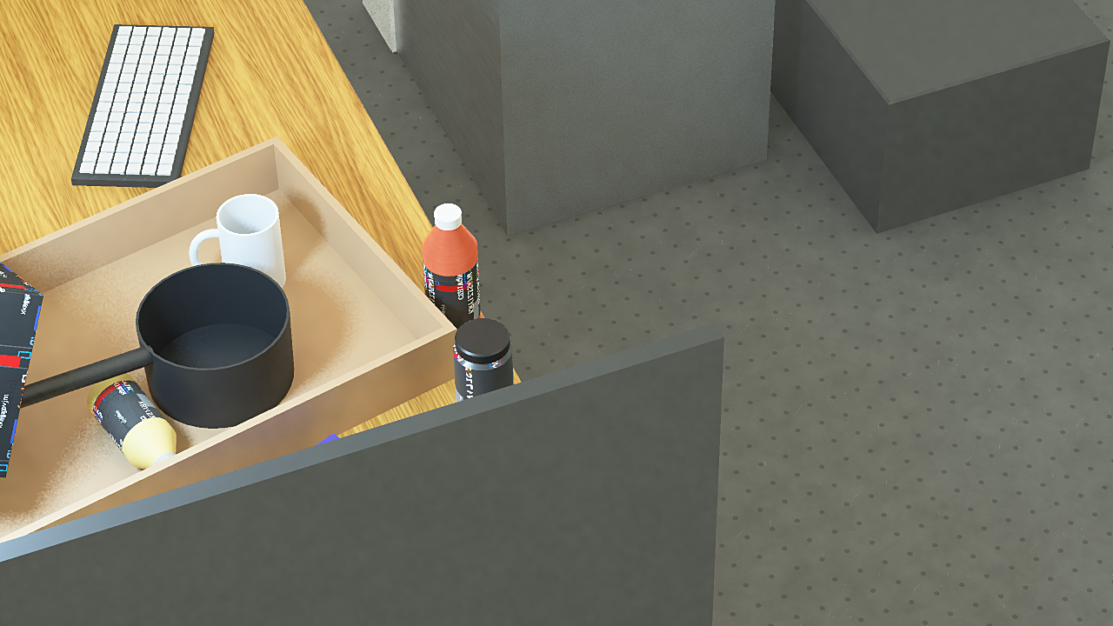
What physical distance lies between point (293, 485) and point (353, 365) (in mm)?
784

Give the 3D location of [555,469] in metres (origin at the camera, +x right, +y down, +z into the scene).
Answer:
(-0.001, 0.139, 2.419)

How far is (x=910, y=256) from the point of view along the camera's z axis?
4260 millimetres

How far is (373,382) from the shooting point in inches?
117.50

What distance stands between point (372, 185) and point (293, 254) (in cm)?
15.2

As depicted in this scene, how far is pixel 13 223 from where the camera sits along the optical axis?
325.8 centimetres

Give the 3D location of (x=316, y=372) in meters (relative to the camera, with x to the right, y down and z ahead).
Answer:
(-0.272, 0.067, 3.069)

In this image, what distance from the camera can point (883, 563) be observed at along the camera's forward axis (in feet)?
12.50

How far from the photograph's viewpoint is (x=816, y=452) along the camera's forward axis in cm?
396.4

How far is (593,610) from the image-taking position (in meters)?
2.58

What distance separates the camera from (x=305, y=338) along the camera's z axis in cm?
310.8

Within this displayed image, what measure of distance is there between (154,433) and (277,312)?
0.22 meters

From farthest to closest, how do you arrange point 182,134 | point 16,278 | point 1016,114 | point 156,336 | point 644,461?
point 1016,114 → point 182,134 → point 156,336 → point 16,278 → point 644,461

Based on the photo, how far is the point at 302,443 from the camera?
9.765ft

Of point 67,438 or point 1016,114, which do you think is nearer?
point 67,438

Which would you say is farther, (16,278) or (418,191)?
(418,191)

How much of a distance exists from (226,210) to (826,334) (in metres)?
1.29
